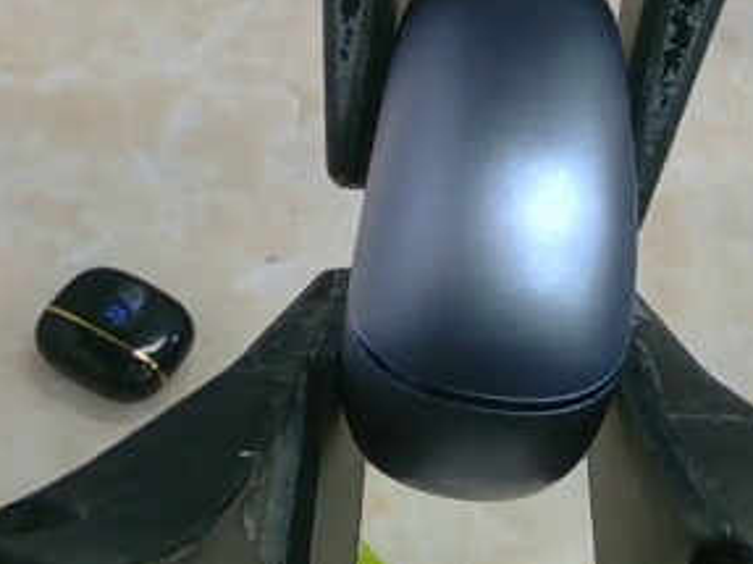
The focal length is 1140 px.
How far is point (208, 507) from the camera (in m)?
0.076
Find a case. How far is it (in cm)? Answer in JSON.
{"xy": [497, 229], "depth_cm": 11.3}
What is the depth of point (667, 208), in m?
0.514
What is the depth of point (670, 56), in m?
0.127
